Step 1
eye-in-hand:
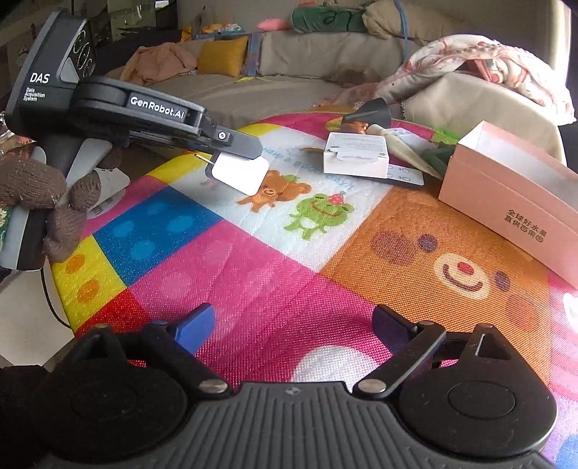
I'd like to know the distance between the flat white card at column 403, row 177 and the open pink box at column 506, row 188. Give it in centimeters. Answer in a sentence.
The real-world distance between the flat white card at column 403, row 177 and the open pink box at column 506, row 188 is approximately 11.6 centimeters.

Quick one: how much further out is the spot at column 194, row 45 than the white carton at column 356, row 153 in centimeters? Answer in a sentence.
The spot at column 194, row 45 is farther from the camera than the white carton at column 356, row 153 by 128.9 centimeters.

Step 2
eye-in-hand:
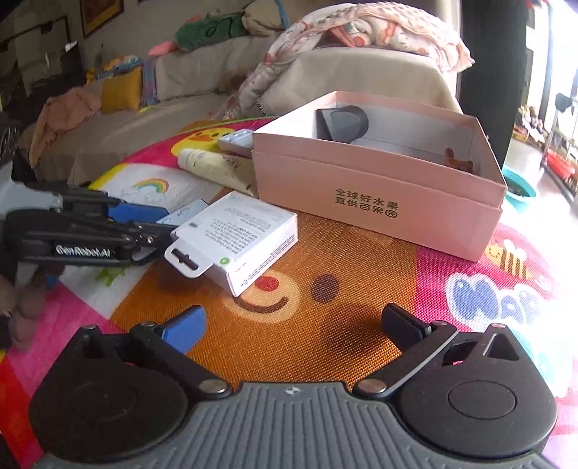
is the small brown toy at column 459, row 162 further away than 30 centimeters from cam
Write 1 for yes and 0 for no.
0

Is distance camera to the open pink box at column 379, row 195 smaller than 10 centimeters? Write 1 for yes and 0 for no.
0

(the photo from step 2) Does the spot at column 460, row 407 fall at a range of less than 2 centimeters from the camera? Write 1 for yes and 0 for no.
0

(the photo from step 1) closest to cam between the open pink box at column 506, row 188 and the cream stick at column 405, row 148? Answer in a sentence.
Looking at the open pink box at column 506, row 188 and the cream stick at column 405, row 148, the camera sits closer to the open pink box.

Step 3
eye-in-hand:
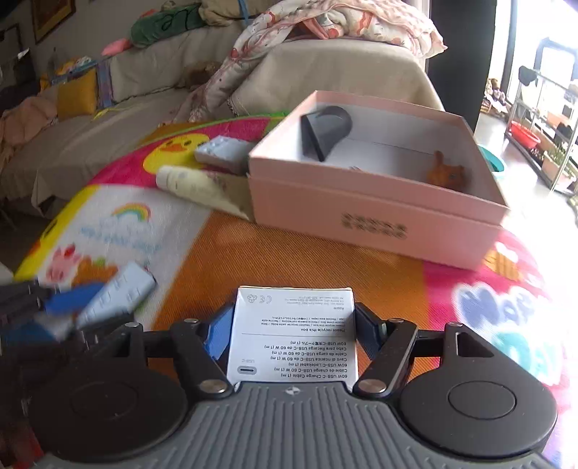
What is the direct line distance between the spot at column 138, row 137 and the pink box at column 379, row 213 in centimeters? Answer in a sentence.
The 3D distance between the spot at column 138, row 137 and the pink box at column 379, row 213 comes to 71.9 centimeters.

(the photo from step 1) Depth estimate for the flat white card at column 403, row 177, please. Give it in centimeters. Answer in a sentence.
Along the camera's viewing axis, the flat white card at column 403, row 177 is 27.4 centimeters out.

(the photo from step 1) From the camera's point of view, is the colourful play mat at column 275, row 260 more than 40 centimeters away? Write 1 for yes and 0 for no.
0

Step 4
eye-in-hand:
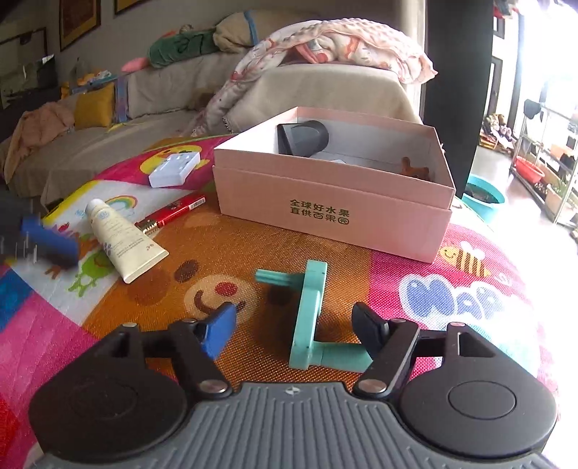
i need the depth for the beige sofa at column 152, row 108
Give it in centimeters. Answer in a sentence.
Seen from the camera, the beige sofa at column 152, row 108 lies at a depth of 117.7 centimeters.

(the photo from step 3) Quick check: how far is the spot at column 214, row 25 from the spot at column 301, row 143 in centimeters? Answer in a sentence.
The distance from the spot at column 214, row 25 to the spot at column 301, row 143 is 97.5 centimeters.

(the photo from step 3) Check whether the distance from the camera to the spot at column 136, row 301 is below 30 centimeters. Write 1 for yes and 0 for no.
1

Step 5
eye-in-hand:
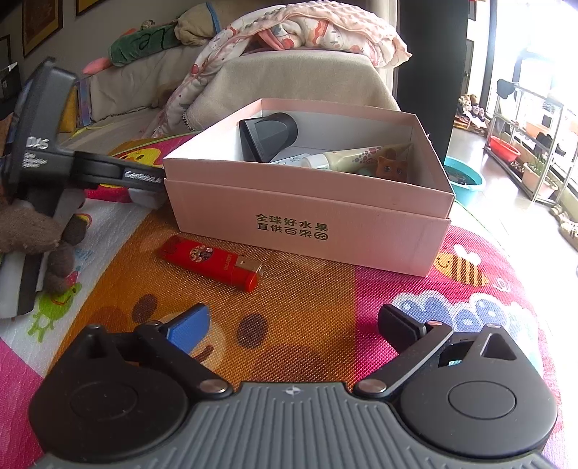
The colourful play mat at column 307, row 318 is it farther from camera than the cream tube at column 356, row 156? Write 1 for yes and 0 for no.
0

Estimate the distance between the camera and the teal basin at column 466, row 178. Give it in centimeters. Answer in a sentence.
Seen from the camera, the teal basin at column 466, row 178 lies at a depth of 125.6 centimeters.

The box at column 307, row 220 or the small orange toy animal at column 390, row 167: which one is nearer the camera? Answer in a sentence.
Between the small orange toy animal at column 390, row 167 and the box at column 307, row 220, the nearer to the camera turns out to be the box.

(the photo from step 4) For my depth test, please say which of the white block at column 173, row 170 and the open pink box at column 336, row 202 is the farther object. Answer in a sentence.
Of the two, the white block at column 173, row 170 and the open pink box at column 336, row 202, the farther is the white block.

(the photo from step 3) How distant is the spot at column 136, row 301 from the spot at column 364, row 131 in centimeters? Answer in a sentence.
Taking depth into account, the spot at column 364, row 131 and the spot at column 136, row 301 are 32.5 centimeters apart.

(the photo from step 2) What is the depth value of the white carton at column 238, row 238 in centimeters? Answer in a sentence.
The camera is separated from the white carton at column 238, row 238 by 17.4 centimeters.

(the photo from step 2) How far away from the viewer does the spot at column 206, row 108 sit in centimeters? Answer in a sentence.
The z-distance from the camera to the spot at column 206, row 108 is 84.5 centimeters.

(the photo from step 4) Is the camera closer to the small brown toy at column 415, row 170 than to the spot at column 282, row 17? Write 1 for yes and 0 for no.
1

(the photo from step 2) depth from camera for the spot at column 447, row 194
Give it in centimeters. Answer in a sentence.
The camera sees the spot at column 447, row 194 at a depth of 15.7 centimeters.

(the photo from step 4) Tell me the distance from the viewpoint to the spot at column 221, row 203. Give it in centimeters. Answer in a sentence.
The spot at column 221, row 203 appears at a camera distance of 25.1 centimeters.

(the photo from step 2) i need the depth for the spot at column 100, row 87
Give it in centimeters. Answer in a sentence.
The image puts the spot at column 100, row 87 at a depth of 132.9 centimeters.

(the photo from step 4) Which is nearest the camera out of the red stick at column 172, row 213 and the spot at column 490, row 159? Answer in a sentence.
The nearer to the camera, of the red stick at column 172, row 213 and the spot at column 490, row 159, is the red stick at column 172, row 213.

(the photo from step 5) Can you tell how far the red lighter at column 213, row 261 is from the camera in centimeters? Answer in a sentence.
From the lens, the red lighter at column 213, row 261 is about 17.9 centimeters away.

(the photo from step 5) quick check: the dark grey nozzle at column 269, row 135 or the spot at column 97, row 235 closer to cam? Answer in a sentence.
The dark grey nozzle at column 269, row 135 and the spot at column 97, row 235 differ in depth, and the closer of them is the spot at column 97, row 235.

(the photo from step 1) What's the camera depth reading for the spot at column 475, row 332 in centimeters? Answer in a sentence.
The spot at column 475, row 332 lies at roughly 7.7 centimeters from the camera.

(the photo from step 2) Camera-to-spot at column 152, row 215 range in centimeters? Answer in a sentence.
The distance between the lens and the spot at column 152, row 215 is 22.1 centimeters.

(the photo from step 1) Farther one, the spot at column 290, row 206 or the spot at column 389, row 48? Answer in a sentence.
Comparing the spot at column 389, row 48 and the spot at column 290, row 206, the more distant object is the spot at column 389, row 48.

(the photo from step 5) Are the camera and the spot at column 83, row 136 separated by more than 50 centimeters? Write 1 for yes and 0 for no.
1

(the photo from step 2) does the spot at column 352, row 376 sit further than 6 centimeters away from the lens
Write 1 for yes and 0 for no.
1

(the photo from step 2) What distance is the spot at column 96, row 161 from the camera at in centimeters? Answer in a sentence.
The camera is separated from the spot at column 96, row 161 by 84.6 centimeters.

